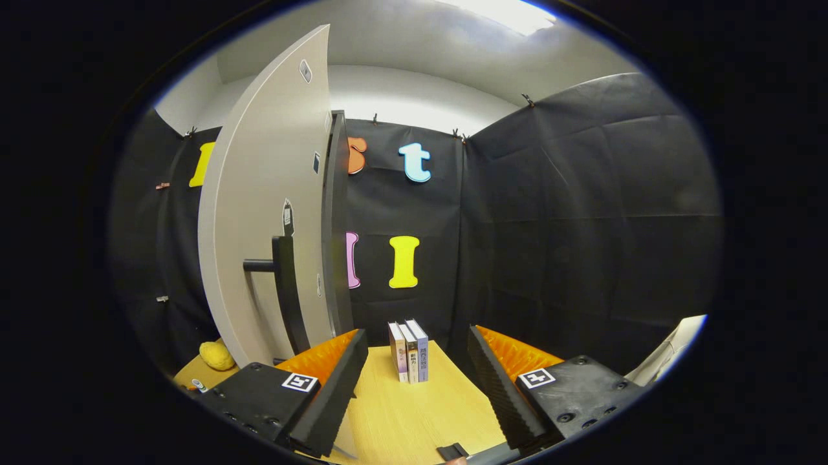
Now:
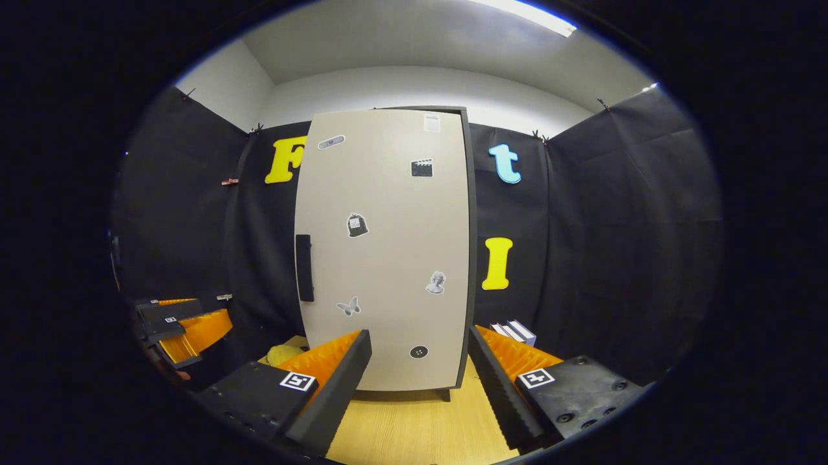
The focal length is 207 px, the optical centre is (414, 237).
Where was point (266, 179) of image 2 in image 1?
[190, 183]
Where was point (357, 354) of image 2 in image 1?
on the gripper
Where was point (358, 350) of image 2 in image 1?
on the gripper
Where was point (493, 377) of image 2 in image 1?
on the gripper
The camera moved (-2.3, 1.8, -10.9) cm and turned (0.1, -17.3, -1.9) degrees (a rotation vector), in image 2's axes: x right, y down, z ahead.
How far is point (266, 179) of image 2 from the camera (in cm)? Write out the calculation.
Match in image 1: (190, 183)
Lens distortion: too large to triangulate
Estimated depth ≈ 80.5 cm
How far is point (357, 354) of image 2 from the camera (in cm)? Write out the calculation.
Match in image 1: it moves with the camera, so can't triangulate
Estimated depth ≈ 11.3 cm
